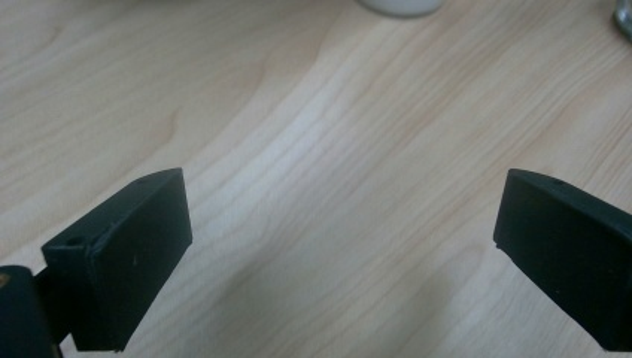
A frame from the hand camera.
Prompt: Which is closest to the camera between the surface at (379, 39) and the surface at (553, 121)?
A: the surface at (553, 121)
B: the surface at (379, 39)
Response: A

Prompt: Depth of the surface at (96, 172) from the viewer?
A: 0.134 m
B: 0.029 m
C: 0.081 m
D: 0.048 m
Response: A

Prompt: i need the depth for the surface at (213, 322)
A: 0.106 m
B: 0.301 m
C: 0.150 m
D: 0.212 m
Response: A

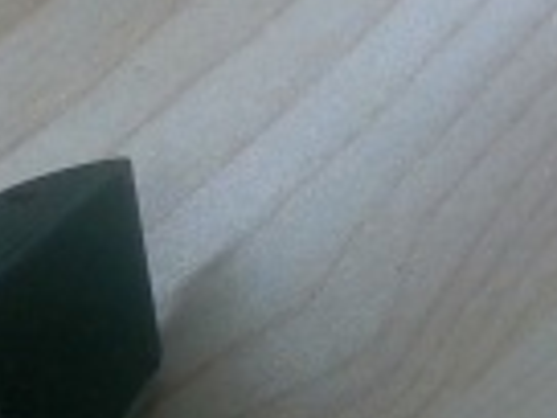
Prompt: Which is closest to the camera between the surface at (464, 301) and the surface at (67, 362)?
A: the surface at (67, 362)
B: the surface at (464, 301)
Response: A

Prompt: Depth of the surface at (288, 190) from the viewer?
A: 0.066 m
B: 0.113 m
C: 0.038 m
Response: B

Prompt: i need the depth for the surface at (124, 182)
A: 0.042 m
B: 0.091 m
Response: B

